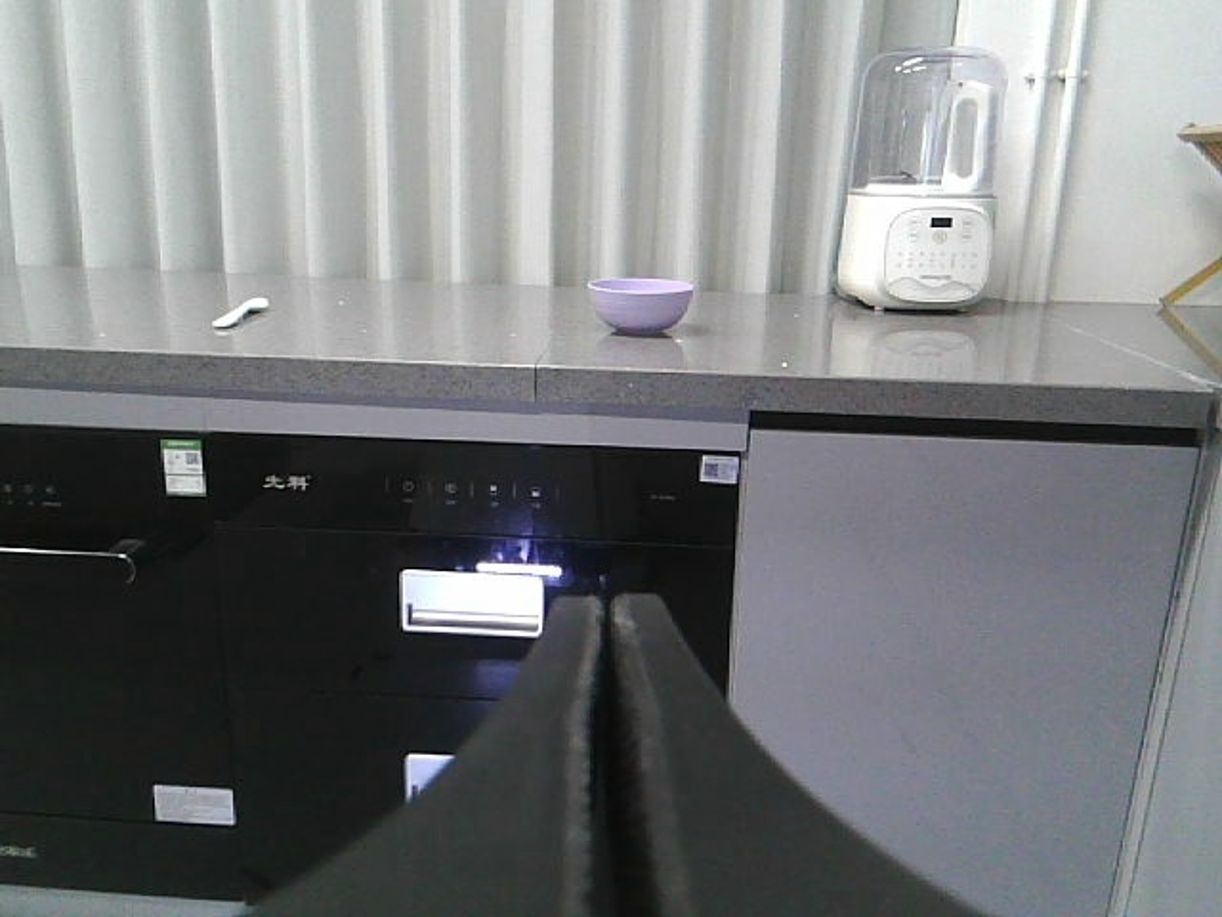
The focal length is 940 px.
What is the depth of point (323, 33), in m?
1.552
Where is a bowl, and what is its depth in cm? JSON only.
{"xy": [634, 304], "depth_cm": 120.0}
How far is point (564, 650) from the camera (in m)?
0.102
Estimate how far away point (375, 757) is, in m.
1.180
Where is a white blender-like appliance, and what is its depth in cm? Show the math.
Pixel: (919, 209)
Edges: (909, 308), (938, 48)
Apparent size = √((938 - 909)² + (308 - 48)²) = 262 px
Real size ≈ 36.6 cm
Depth = focal length × real size / apparent size = 940 × 36.6 / 262 = 131.3 cm
